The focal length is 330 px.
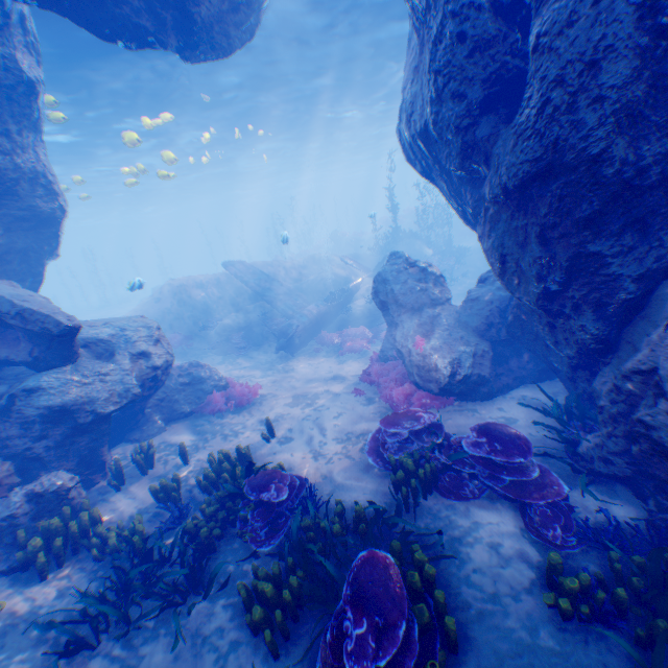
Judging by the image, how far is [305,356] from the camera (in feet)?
51.4

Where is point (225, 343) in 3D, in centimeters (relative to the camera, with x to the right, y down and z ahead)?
(-579, 53, 1791)

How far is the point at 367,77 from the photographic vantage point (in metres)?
20.9

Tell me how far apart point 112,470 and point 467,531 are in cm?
773

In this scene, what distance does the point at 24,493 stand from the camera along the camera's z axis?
19.7ft

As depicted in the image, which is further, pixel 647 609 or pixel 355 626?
pixel 647 609

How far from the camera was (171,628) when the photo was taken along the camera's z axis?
474 cm

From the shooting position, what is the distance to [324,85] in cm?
2058

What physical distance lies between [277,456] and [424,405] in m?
3.79

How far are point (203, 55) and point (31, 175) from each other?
577 centimetres

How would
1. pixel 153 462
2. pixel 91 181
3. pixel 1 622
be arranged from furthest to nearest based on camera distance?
pixel 91 181, pixel 153 462, pixel 1 622

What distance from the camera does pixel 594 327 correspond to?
5.40 meters

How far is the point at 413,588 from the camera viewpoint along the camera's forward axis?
13.3 feet

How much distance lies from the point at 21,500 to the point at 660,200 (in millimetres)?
11031

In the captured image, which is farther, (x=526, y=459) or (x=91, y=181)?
(x=91, y=181)

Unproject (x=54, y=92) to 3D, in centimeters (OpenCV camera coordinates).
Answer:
(-1261, -1091, 1509)

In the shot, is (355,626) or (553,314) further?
(553,314)

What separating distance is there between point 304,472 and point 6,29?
11964 millimetres

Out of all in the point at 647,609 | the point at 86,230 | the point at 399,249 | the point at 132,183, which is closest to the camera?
the point at 647,609

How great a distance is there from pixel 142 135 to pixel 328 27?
14.9 m

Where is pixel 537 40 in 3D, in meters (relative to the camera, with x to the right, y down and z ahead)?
(2.72, -3.94, 4.48)

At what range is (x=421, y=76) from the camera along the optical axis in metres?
6.91

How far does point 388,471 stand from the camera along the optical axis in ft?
22.3
